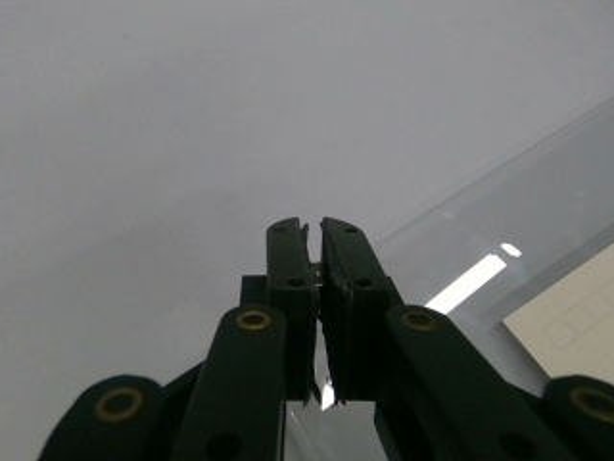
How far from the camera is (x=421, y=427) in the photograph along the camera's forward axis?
0.065m

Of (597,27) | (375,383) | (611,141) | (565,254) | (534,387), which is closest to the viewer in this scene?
(375,383)

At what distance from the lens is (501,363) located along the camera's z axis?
0.158 metres

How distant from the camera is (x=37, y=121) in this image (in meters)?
0.166

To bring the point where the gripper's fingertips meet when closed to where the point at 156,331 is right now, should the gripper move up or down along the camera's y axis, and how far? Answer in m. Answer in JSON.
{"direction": "down", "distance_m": 0.028}

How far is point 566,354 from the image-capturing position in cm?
16.3

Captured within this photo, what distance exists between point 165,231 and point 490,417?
0.430 feet

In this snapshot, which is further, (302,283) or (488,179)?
(488,179)

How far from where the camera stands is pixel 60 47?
0.597ft

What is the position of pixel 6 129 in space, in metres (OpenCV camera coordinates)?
(-0.125, -0.042, 0.162)

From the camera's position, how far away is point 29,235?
147mm

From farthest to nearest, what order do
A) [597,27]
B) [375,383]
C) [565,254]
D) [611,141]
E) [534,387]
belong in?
[597,27] > [611,141] > [565,254] > [534,387] > [375,383]

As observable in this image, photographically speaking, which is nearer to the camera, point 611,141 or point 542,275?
point 542,275

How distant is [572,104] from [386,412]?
20.3 centimetres

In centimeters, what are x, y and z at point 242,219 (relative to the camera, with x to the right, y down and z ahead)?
(-2.6, -0.4, 16.4)

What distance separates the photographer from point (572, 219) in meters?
0.187

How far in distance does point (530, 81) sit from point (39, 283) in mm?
239

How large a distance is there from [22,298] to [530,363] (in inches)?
7.30

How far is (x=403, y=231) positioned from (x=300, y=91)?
8.0 centimetres

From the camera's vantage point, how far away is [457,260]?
0.171m

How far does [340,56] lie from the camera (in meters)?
0.204

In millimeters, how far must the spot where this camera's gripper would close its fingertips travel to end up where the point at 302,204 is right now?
59

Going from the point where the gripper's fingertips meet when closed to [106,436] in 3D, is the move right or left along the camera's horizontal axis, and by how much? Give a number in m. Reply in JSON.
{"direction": "left", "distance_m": 0.024}

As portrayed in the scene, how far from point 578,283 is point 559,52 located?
4.98 inches

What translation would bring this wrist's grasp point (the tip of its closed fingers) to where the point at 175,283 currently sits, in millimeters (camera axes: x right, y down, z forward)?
(-48, 12, 36)

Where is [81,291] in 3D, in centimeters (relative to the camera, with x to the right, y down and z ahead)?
(-8.1, 2.2, 14.3)

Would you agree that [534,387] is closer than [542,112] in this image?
Yes
